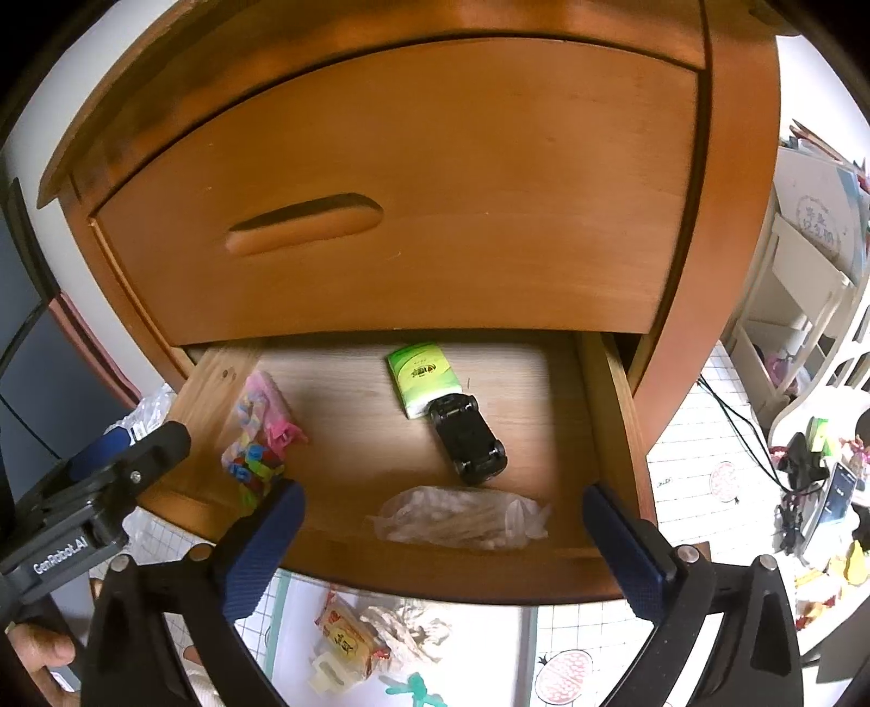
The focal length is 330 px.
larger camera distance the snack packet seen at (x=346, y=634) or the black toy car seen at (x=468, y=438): The snack packet
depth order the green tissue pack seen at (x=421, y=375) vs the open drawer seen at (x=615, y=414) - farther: The green tissue pack
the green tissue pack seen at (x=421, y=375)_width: 50 millimeters
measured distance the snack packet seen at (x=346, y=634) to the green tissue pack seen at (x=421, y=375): 279 millimeters
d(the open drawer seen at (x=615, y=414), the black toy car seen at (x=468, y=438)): 99 millimeters
